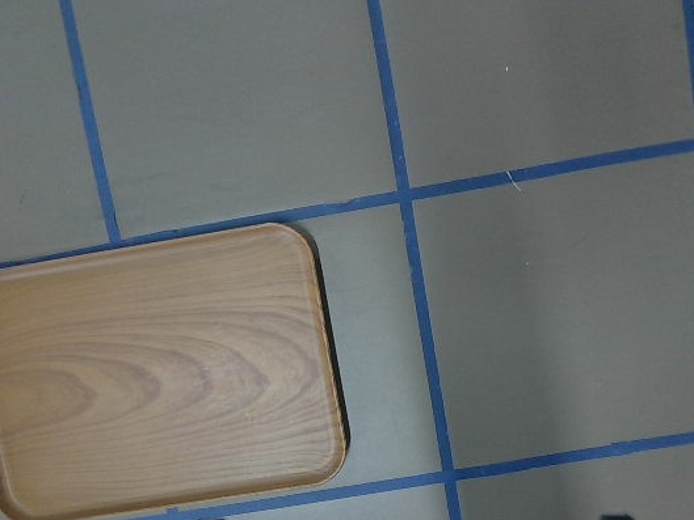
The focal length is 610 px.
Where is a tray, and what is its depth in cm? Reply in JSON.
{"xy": [152, 375], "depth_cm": 51.3}
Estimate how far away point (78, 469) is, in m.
0.524
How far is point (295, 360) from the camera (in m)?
0.507
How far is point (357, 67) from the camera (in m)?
0.483
